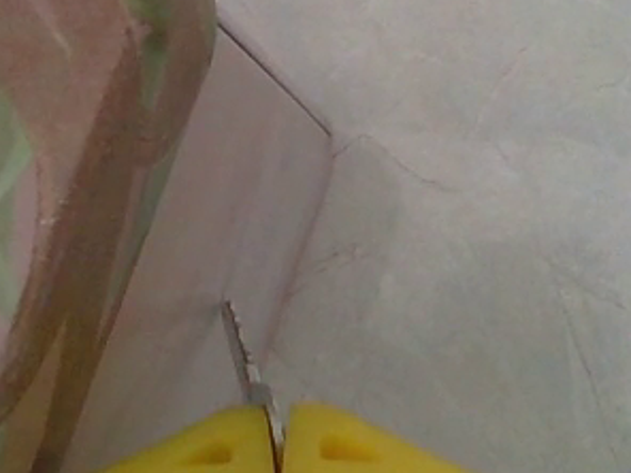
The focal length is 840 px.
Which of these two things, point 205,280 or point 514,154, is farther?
point 514,154

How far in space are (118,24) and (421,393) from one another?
0.300 feet

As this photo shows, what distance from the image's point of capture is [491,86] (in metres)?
0.143

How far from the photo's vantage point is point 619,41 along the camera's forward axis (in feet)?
0.456

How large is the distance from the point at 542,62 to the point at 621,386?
0.053 metres

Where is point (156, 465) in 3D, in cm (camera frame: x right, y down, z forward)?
(-1.5, 2.1, 7.9)

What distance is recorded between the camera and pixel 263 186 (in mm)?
122

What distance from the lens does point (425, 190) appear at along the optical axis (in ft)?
0.473

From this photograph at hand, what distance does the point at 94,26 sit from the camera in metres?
0.069

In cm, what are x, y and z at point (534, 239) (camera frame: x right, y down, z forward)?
(3.5, 0.0, 14.0)

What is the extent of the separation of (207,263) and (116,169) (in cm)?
4.0

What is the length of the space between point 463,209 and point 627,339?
3.2 centimetres

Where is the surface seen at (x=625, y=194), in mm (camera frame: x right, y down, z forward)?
(49, -7, 137)

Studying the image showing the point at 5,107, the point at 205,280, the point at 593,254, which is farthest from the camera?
the point at 593,254

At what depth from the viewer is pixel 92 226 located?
71 mm

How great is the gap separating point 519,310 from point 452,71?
4.1 centimetres

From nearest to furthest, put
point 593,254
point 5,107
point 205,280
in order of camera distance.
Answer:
1. point 5,107
2. point 205,280
3. point 593,254

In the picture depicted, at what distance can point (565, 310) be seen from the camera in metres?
0.138

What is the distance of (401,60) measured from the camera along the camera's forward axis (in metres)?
0.146

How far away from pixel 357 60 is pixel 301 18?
0.013 metres

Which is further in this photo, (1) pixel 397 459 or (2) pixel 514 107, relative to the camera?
(2) pixel 514 107

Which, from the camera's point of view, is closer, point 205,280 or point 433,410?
point 205,280

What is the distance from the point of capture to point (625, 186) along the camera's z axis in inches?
5.41
